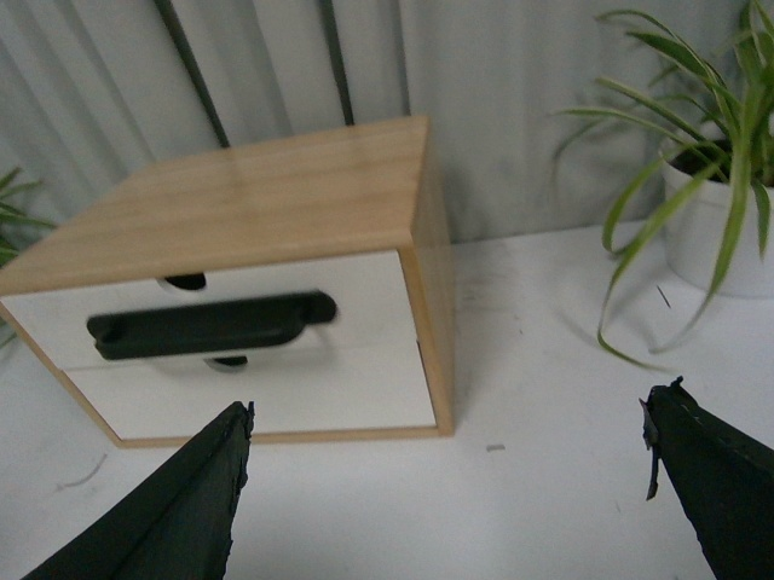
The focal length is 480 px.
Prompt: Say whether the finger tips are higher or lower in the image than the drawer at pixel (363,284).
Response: Lower

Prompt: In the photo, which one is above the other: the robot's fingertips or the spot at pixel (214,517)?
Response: The robot's fingertips

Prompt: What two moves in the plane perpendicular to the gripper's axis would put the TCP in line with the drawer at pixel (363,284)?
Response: 2.4 centimeters left and 8.0 centimeters down

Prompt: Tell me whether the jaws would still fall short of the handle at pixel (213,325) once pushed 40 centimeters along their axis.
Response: Nope

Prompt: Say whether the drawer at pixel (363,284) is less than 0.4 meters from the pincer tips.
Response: Yep

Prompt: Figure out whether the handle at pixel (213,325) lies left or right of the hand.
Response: Left

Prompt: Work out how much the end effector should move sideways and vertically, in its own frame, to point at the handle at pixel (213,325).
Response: 12.7 centimeters left and 11.2 centimeters down

